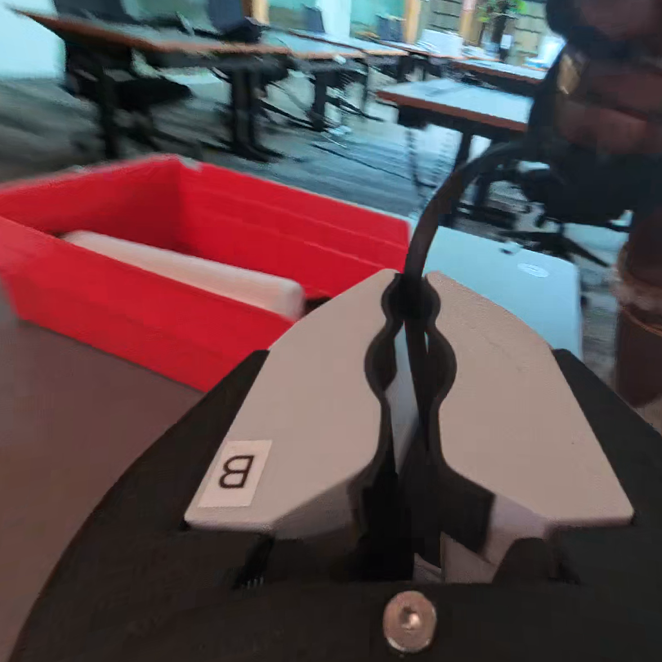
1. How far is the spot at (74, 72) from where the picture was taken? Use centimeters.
265.7 cm
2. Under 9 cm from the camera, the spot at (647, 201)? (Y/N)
N
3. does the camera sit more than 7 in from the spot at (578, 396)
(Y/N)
N
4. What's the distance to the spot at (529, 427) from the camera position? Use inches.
2.9 in
